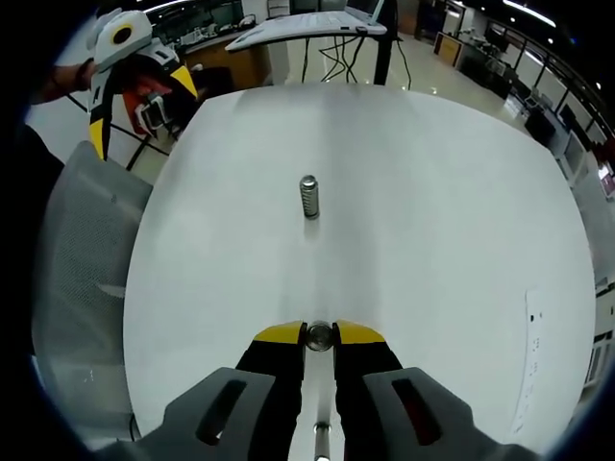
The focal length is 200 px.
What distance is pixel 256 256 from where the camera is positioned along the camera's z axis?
0.198 meters

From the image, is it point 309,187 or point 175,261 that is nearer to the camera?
point 309,187

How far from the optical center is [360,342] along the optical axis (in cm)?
8.3

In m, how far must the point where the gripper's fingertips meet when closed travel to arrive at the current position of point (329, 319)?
0.050

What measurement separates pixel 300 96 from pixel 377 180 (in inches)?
9.33

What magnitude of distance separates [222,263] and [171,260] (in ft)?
0.246

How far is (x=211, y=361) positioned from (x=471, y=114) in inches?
25.93

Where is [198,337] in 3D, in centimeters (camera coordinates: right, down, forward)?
(-12.0, 10.6, 16.4)

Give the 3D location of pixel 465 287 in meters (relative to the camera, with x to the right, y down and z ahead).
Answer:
(0.166, 0.059, 0.175)

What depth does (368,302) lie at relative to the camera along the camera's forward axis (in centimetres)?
17.7

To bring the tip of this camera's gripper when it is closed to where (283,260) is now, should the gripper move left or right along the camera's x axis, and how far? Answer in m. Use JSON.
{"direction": "left", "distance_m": 0.035}

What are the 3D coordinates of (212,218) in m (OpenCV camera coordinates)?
(-0.121, -0.019, 0.219)

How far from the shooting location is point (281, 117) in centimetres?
29.1

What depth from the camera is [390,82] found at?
1.799 m

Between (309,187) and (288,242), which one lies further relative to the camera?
(288,242)

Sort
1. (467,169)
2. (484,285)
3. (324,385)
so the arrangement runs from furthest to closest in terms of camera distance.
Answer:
(467,169) > (484,285) > (324,385)

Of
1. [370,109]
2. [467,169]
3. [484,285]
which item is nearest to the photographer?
[484,285]

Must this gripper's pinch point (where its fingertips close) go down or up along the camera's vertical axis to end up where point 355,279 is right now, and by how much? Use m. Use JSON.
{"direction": "up", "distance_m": 0.020}

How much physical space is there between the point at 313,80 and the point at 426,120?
6.979ft

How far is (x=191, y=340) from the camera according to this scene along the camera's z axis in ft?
0.534

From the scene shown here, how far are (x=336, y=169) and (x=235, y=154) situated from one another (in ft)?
0.479

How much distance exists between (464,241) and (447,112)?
0.310 m

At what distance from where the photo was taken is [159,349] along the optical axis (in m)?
0.155

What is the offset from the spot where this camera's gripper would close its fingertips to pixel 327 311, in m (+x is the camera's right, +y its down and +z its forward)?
(0.007, 0.008, 0.050)

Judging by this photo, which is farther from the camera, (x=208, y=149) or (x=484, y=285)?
(x=208, y=149)

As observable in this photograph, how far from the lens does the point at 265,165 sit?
0.247 m

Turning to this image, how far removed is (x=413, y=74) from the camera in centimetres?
198.2
